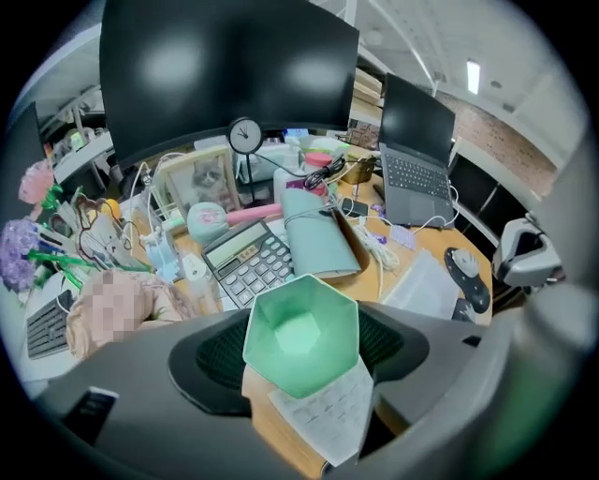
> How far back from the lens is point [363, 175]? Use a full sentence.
The camera is separated from point [363, 175] by 48.3cm.
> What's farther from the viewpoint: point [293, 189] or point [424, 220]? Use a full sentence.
Ranking point [293, 189] and point [424, 220] by depth, the farther comes out as point [424, 220].
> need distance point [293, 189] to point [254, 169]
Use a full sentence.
As the crow flies, point [293, 189] to point [254, 169] is 10.0cm.
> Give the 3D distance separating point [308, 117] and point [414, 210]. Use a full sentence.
Point [414, 210] lies at a distance from point [308, 117] of about 39.5cm.
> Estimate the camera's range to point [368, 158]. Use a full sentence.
The estimated depth of point [368, 158] from the camera is 37.4cm.
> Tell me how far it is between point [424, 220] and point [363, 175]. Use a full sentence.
The actual distance between point [424, 220] and point [363, 175] is close to 26.9cm.
